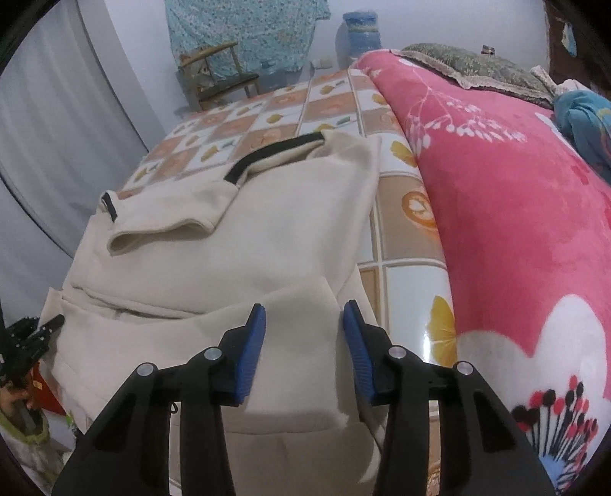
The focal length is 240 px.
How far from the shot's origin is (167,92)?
1351mm

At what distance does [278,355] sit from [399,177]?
0.587ft

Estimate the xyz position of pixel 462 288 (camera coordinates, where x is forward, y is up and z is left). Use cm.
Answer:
(13.0, -2.5, -10.6)

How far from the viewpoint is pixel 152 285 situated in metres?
0.182

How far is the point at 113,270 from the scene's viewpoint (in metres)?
0.222

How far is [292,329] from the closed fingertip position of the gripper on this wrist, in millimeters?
11

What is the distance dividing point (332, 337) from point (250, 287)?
6.6 centimetres

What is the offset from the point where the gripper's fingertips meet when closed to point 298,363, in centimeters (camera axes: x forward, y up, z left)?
(-0.9, -2.6, 0.4)

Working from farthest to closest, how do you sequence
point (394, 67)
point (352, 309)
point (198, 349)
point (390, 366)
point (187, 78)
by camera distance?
1. point (187, 78)
2. point (394, 67)
3. point (198, 349)
4. point (352, 309)
5. point (390, 366)

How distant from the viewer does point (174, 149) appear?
1.431 ft

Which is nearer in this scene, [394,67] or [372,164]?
[372,164]

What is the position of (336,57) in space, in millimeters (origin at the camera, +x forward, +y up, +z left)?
(1404, 1573, -272)

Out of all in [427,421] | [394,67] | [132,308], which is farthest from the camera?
[394,67]

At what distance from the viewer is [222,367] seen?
7.1 centimetres

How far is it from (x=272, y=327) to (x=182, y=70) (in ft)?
7.541

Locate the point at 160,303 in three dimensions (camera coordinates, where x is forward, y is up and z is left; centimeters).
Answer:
(16.8, -4.3, 12.0)

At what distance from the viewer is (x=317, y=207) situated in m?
0.185

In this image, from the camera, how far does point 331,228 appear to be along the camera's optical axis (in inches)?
6.60

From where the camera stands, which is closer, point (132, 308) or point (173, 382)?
point (173, 382)

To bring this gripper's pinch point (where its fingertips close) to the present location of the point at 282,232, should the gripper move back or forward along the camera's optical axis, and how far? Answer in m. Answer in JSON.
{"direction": "forward", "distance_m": 0.048}

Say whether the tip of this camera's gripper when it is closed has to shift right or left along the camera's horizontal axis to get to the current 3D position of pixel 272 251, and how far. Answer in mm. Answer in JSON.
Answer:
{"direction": "left", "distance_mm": 23}

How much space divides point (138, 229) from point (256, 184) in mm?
149

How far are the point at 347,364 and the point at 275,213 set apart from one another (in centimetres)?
12.9

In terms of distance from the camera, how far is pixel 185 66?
1145 millimetres

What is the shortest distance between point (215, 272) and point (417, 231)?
15.4 centimetres

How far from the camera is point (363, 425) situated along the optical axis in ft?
0.296

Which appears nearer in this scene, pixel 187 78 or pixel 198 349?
pixel 198 349
